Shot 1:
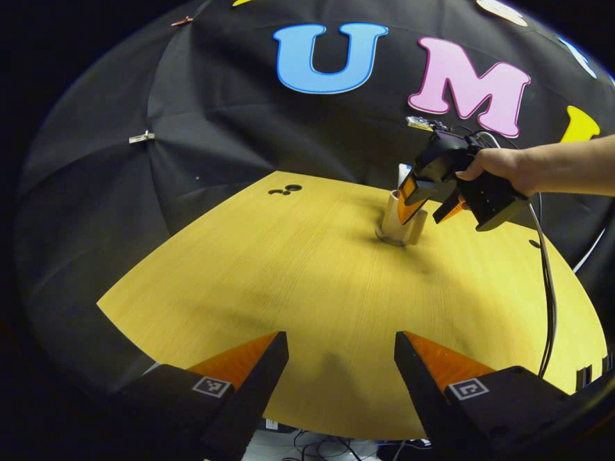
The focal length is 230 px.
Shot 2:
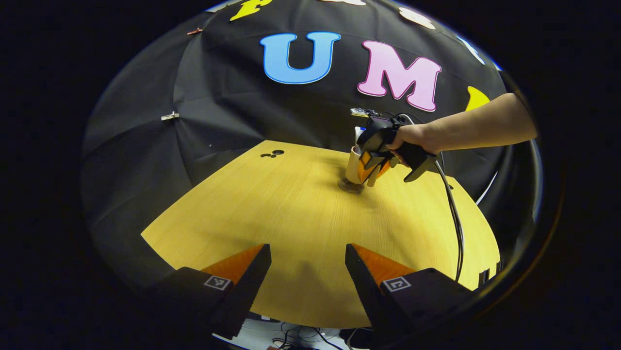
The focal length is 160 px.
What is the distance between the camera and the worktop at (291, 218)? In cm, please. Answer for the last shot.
About 34.8 centimetres.
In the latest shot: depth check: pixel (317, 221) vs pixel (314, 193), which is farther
Pixel (314, 193) is further away.
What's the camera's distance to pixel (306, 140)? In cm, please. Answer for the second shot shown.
Depth: 74.0 centimetres.
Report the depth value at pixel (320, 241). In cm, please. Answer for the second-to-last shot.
Roughly 45.8 centimetres from the viewpoint.
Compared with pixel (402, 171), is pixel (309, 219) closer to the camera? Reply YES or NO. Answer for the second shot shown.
YES
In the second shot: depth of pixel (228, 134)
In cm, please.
Around 67.2 centimetres.
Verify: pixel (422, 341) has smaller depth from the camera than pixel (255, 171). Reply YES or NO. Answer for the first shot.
YES
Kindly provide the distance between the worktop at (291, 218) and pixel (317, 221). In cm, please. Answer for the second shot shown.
Around 6.3 centimetres, point to point.
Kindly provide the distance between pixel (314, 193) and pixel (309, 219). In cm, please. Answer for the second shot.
I'd say 11.1 centimetres.
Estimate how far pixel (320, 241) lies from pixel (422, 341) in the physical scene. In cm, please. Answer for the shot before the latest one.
Somewhere around 34.9 centimetres.
